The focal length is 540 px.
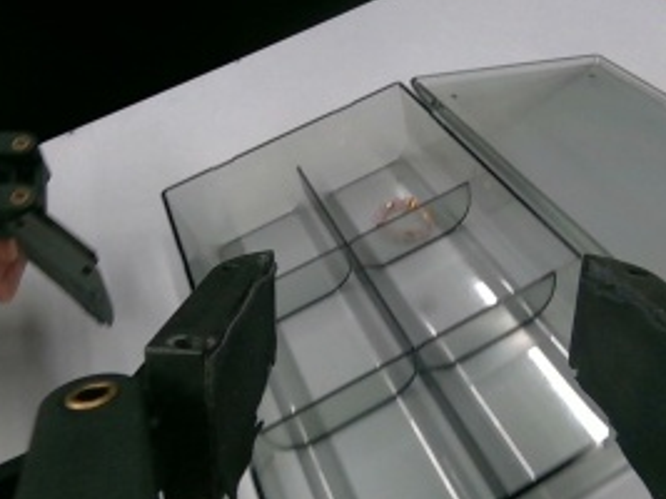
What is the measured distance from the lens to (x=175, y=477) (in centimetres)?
7.0

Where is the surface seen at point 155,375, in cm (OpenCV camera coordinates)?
(-2.2, 1.5, 6.8)

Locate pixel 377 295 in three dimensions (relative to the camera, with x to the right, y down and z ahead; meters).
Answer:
(0.020, 0.020, 0.234)

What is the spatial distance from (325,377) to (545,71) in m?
0.21

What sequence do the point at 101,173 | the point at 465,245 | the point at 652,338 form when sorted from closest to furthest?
the point at 652,338
the point at 465,245
the point at 101,173

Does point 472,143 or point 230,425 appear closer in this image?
point 230,425

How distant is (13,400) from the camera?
255 mm

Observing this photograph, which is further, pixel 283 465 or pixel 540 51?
pixel 540 51

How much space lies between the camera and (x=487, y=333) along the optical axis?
0.20 m

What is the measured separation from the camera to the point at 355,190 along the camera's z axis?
28.4cm

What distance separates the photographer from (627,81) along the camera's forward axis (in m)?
0.28

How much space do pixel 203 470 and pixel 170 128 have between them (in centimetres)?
33.0

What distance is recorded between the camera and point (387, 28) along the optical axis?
387mm

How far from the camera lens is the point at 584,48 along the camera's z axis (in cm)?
31.6

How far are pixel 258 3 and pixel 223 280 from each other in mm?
422

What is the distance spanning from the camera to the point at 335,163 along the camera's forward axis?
27.5 cm

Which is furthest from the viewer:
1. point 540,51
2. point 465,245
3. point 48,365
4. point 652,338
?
point 540,51

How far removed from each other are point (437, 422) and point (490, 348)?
36 mm

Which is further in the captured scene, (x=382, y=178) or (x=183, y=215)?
(x=382, y=178)

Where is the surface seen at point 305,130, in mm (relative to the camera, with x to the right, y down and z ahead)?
(-12, -55, 255)

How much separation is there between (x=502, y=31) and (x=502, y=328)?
0.767 ft

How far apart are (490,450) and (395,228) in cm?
9.8

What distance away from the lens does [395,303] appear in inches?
9.13
